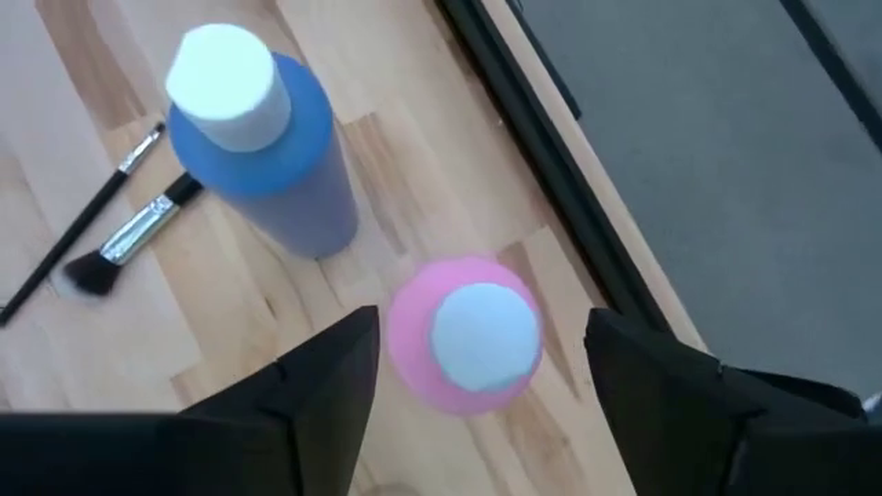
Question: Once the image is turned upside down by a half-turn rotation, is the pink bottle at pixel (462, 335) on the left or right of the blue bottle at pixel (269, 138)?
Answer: Left.

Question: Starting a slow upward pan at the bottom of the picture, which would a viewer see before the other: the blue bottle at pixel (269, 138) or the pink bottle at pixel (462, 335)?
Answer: The pink bottle.

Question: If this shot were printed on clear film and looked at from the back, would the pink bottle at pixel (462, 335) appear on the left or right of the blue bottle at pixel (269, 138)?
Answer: Left.

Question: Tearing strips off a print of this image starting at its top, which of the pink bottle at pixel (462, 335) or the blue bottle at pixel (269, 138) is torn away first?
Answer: The blue bottle.

